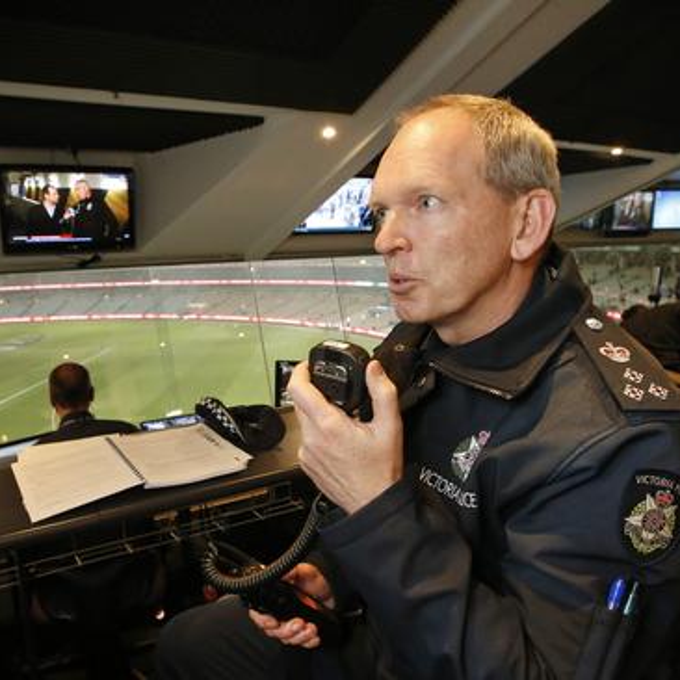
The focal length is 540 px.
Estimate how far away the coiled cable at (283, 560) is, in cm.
101.1
